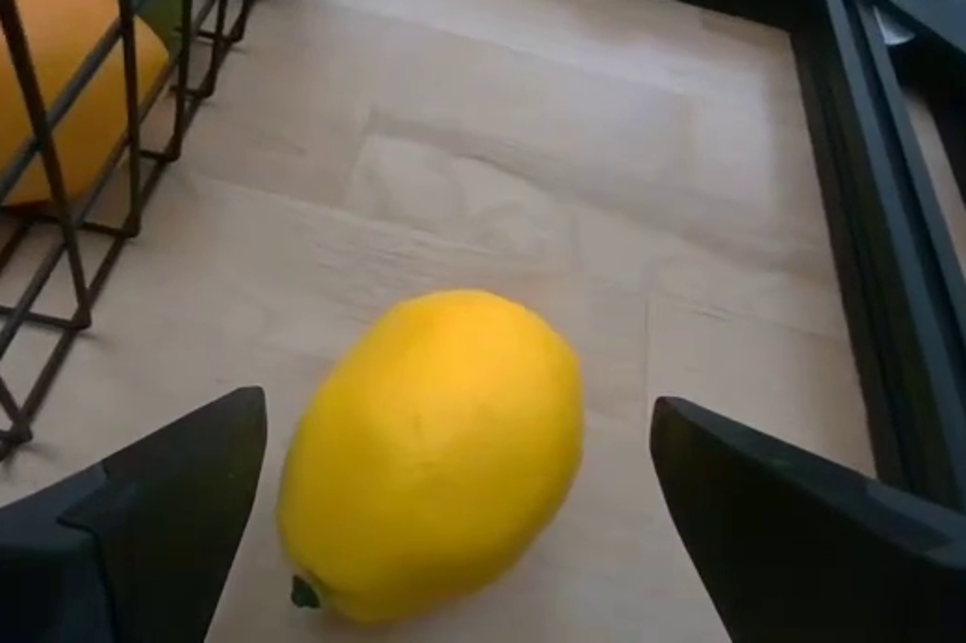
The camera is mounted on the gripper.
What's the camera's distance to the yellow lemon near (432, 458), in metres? ~0.094m
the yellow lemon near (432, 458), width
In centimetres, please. ~4.4cm
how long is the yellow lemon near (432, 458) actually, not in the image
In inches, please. ~2.5in
